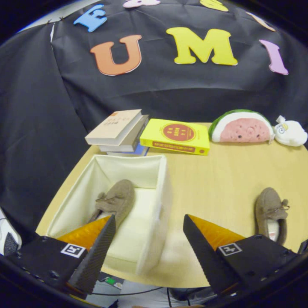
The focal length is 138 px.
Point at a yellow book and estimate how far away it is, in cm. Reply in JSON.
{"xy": [175, 136], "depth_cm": 51.7}
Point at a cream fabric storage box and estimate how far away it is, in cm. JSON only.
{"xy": [161, 201], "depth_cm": 22.3}
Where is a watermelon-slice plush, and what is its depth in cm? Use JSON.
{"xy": [240, 126], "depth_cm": 46.2}
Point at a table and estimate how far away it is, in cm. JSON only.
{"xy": [222, 180], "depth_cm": 39.2}
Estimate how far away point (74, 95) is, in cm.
76.8
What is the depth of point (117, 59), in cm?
61.0
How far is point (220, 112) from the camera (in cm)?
74.3
